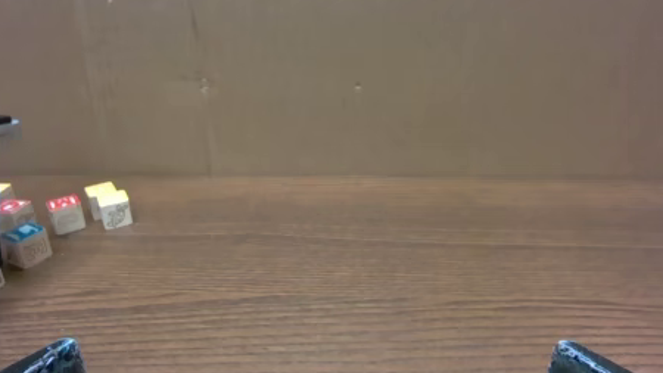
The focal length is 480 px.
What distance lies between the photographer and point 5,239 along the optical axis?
434mm

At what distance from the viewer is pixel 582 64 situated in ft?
1.840

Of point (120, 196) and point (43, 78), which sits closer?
point (120, 196)

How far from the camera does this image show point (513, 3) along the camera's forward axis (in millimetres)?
535

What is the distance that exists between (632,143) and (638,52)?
4.46 inches

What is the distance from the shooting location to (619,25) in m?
0.541

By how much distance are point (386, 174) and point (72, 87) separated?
1.370 feet

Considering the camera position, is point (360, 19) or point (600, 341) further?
point (360, 19)

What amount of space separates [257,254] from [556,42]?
0.409 meters

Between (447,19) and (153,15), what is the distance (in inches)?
13.33

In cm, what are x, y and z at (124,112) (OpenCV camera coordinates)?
(-26.7, -9.5, 60.6)

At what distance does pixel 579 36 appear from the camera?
54.7 cm

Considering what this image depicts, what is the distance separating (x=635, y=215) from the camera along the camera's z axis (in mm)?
531

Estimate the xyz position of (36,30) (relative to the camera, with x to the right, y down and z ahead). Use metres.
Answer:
(-0.359, -0.190, 0.565)

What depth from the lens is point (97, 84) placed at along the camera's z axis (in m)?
0.591

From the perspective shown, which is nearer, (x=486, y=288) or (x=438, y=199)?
(x=486, y=288)

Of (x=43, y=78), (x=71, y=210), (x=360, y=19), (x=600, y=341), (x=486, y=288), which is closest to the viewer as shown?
(x=600, y=341)

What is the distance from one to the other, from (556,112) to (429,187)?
0.577 ft

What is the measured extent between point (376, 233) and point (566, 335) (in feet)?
0.651

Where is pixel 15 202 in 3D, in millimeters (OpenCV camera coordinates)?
(-333, 17, 488)

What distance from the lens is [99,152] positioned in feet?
2.072

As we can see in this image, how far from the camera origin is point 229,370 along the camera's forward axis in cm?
32.9

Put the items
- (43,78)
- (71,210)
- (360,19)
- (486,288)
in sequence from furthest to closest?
(43,78), (360,19), (71,210), (486,288)
